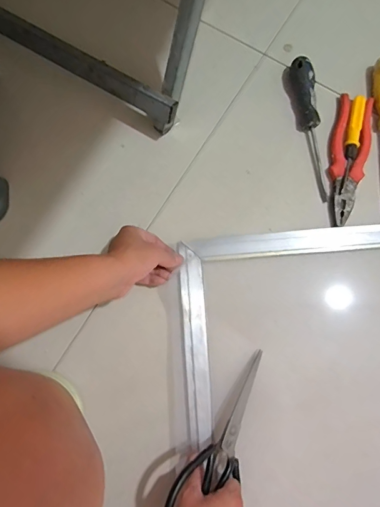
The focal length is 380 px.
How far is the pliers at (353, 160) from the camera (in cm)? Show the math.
Edges: (358, 95), (336, 226)
Actual size across the line of sight ≈ 18.5 cm
Size in the image = √((358 - 336)² + (226 - 95)²) = 133 px
Distance from the camera = focal length · actual size / size in the image = 380 · 18.5 / 133 = 52.9 cm
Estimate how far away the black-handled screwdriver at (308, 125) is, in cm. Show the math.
Edges: (306, 56), (323, 201)
Actual size across the line of sight ≈ 20.4 cm
Size in the image = √((323 - 306)² + (201 - 56)²) = 146 px
Distance from the camera = focal length · actual size / size in the image = 380 · 20.4 / 146 = 53.1 cm
